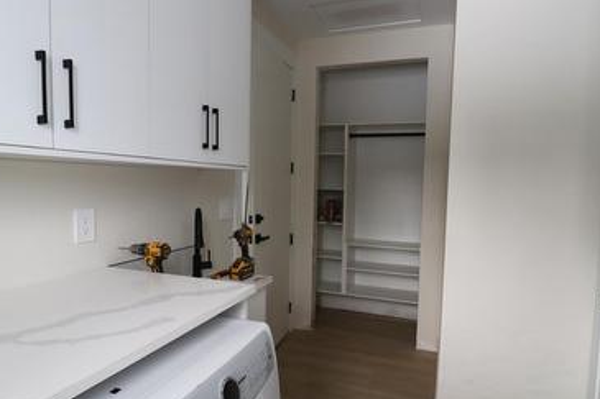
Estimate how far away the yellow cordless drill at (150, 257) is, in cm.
148.9
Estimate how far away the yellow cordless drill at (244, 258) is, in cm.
170.1
